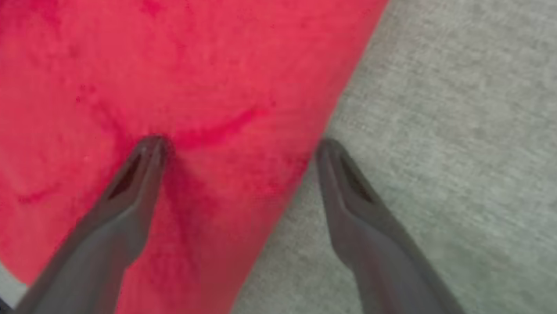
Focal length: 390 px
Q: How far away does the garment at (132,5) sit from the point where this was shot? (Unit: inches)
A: about 4.3 inches
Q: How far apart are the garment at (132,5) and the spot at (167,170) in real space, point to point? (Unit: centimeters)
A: about 5.2 centimeters
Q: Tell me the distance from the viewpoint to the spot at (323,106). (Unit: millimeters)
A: about 102 millimeters
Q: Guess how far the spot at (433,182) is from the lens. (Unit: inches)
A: about 4.1 inches
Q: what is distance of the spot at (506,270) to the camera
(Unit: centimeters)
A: about 10.4 centimeters
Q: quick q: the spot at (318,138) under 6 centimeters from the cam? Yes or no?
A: no
